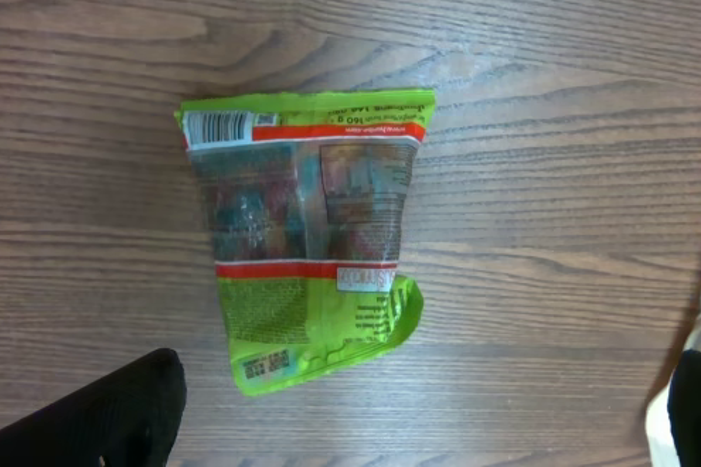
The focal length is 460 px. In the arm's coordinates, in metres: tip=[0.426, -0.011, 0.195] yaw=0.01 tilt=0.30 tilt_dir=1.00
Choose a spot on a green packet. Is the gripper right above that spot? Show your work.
Green packet: at (302, 156)
Going straight down, the gripper lands at: (368, 219)
Gap right in the picture ~ -0.034 m
Gap up in the picture ~ 0.031 m
Picture right, in the arm's axes = (cos(yaw), sin(yaw)) = (cos(0.01), sin(0.01)) = (1.000, 0.010)
Picture up, in the arm's axes = (-sin(yaw), cos(yaw)) = (-0.010, 1.000)
Move = gap right * picture right + gap up * picture up = -0.034 * (1.000, 0.010) + 0.031 * (-0.010, 1.000) = (-0.034, 0.031) m
Goal = tip + move = (0.426, -0.011) + (-0.034, 0.031) = (0.392, 0.020) m
Distance to move = sqrt((-0.034)**2 + 0.031**2) = 0.046 m
Lined up (within 0.02 m)? 0.046 >= 0.02, so no
